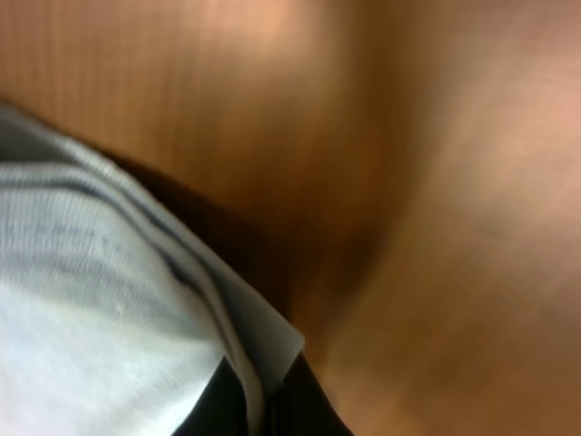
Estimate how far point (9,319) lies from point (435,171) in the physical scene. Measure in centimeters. Approx. 11.3 centimetres
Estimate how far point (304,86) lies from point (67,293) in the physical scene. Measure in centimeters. Approx. 7.7 centimetres
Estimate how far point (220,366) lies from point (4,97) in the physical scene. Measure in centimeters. Approx. 6.7 centimetres
